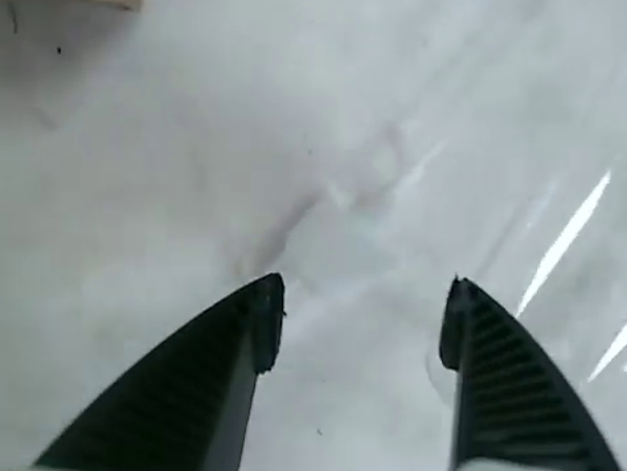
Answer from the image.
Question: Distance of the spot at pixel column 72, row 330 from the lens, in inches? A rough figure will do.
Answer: Roughly 6 inches from the viewpoint.

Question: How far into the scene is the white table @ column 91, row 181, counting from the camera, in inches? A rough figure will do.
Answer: Looks like 6 inches.

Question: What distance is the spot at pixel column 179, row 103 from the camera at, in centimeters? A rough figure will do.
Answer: The spot at pixel column 179, row 103 sits about 15 centimeters away.

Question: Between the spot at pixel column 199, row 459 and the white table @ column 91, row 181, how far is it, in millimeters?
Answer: That's roughly 91 millimeters.

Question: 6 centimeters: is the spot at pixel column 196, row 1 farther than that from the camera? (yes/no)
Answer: Yes

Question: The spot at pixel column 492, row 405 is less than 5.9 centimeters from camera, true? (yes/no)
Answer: No

